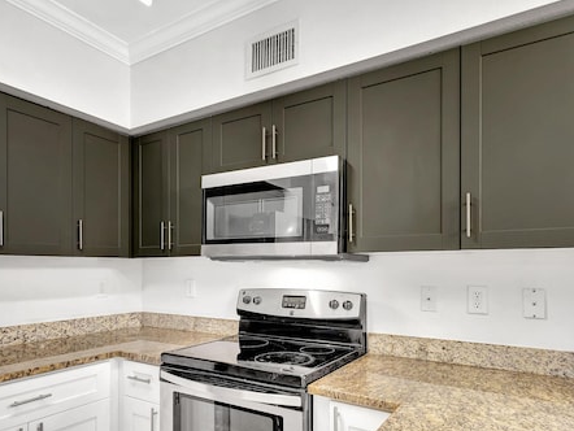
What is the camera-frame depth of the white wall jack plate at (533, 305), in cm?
163.2
